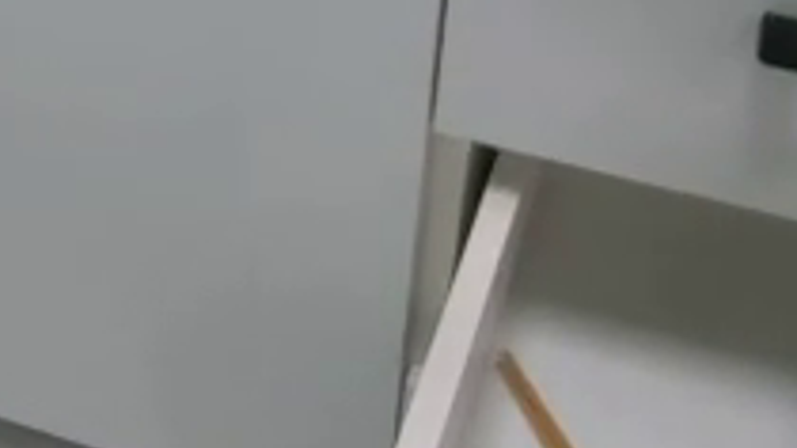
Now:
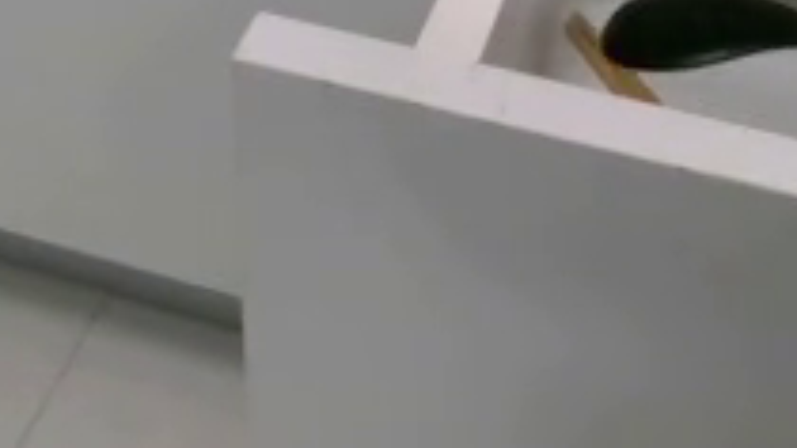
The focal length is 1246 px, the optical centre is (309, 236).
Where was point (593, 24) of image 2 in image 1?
[518, 359]
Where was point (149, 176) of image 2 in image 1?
[179, 415]
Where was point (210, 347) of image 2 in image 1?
out of view
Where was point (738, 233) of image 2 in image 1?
out of view
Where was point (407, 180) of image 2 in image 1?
out of view
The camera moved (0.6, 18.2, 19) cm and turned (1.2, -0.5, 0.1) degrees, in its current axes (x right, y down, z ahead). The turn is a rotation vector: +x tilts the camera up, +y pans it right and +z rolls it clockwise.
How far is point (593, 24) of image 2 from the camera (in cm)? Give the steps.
In image 1: (518, 359)
Lens distortion: small
Corrected for the turn = (518, 359) rotated by (-1.2, 0.5, -0.1) degrees = (530, 385)
Disparity in y = 385 - 24 = 361 px
Pixels from centre = 385 - 236 = 149 px
Depth = (focal length * move down - pixels from centre * move ahead) / disparity = (1246 * 18.2 - 149 * 19) / 361 = (22677.2 - 2831) / 361 = 19846.2 / 361 = 55.0 cm
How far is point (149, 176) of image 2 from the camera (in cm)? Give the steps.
In image 1: (179, 415)
Lens distortion: small
Corrected for the turn = (179, 415) rotated by (-1.2, 0.5, -0.1) degrees = (190, 442)
Disparity in y = 442 - 176 = 266 px
Pixels from centre = 442 - 236 = 206 px
Depth = (focal length * move down - pixels from centre * move ahead) / disparity = (1246 * 18.2 - 206 * 19) / 266 = (22677.2 - 3914) / 266 = 18763.2 / 266 = 70.5 cm
